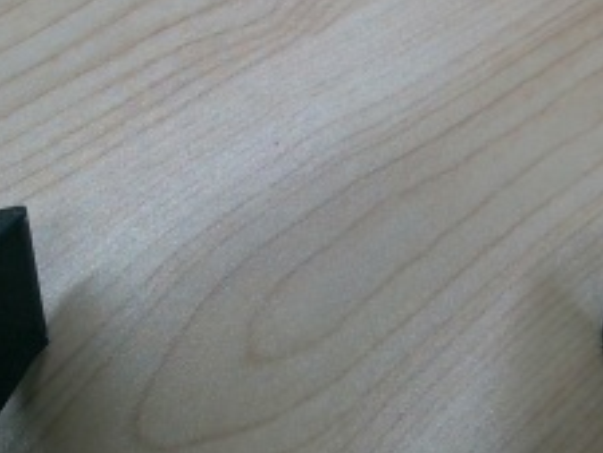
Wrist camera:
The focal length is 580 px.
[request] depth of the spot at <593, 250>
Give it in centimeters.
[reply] The camera is 10.7 centimeters from the spot at <593, 250>.
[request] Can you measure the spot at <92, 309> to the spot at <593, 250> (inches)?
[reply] I'd say 3.5 inches.
